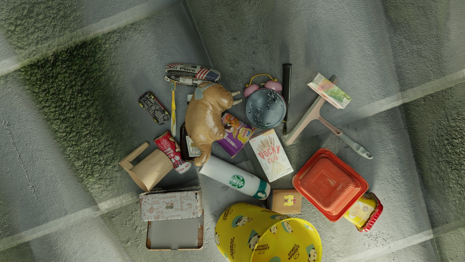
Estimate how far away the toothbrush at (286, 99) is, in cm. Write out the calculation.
Edge pixels: (287, 63), (286, 134)
Physical size across the line of sight ≈ 21.1 cm
Size in the image = √((287 - 286)² + (134 - 63)²) = 71 px
Focal length ≈ 330 px
Distance = focal length × physical size / size in the image = 330 × 21.1 / 71 = 98.1 cm
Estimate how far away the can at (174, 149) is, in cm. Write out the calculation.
Edge pixels: (160, 135), (186, 171)
Physical size across the line of sight ≈ 13.4 cm
Size in the image = √((186 - 160)² + (171 - 135)²) = 44 px
Distance = focal length × physical size / size in the image = 330 × 13.4 / 44 = 100.5 cm
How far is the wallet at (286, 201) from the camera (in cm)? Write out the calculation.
Edge pixels: (267, 201), (301, 201)
Physical size across the line of sight ≈ 11.2 cm
Size in the image = 301 - 267 = 34 px
Distance = focal length × physical size / size in the image = 330 × 11.2 / 34 = 108.7 cm
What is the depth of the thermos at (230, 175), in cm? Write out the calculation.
Edge pixels: (205, 163), (269, 193)
Physical size across the line of sight ≈ 22.0 cm
Size in the image = √((269 - 205)² + (193 - 163)²) = 71 px
Distance = focal length × physical size / size in the image = 330 × 22.0 / 71 = 102.3 cm
